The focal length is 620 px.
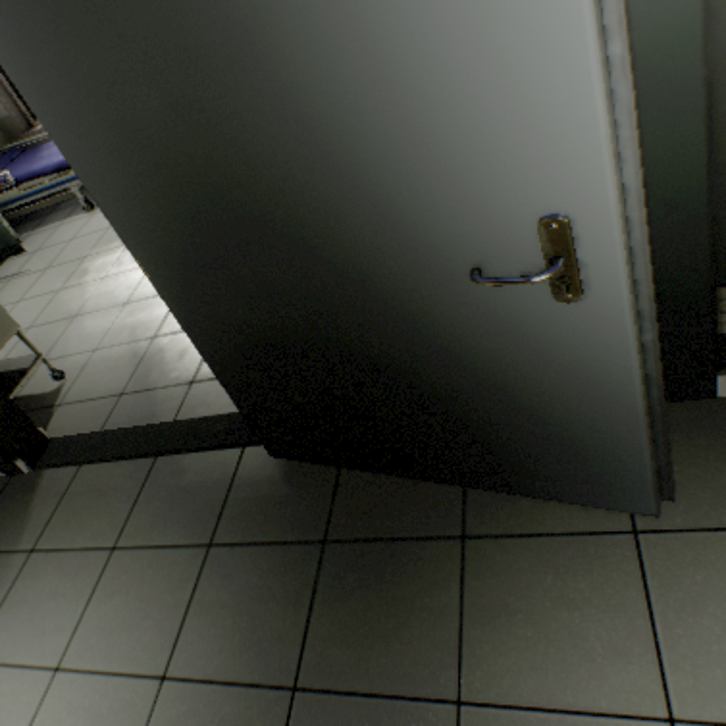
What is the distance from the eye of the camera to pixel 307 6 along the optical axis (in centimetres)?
115

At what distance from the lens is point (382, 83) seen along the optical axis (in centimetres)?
121

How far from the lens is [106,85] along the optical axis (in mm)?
1464

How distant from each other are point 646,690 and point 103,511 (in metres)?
2.23

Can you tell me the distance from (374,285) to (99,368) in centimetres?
275

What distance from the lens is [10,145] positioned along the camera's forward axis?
695 centimetres

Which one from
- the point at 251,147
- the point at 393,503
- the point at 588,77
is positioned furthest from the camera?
the point at 393,503

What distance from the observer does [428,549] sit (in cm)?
209

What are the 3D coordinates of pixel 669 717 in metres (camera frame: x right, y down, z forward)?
(0.71, 0.83, 1.57)

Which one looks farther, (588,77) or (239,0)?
(239,0)

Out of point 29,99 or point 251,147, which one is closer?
point 251,147

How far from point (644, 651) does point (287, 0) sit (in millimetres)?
1747

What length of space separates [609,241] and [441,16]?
1.80 feet

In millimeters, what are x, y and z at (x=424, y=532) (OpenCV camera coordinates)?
(194, 571, 2141)

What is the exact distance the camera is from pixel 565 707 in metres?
1.64

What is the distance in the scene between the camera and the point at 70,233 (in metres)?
6.03

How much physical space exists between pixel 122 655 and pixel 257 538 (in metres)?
0.63

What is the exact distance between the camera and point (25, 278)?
5545 mm

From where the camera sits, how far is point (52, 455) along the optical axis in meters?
3.19

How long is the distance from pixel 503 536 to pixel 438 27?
4.96 feet

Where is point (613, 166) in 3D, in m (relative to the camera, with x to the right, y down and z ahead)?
(0.45, -0.36, 1.18)

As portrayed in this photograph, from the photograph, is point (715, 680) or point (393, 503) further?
point (393, 503)

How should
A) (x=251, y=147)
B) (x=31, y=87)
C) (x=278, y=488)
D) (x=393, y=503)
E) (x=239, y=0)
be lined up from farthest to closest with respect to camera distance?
(x=278, y=488)
(x=393, y=503)
(x=31, y=87)
(x=251, y=147)
(x=239, y=0)
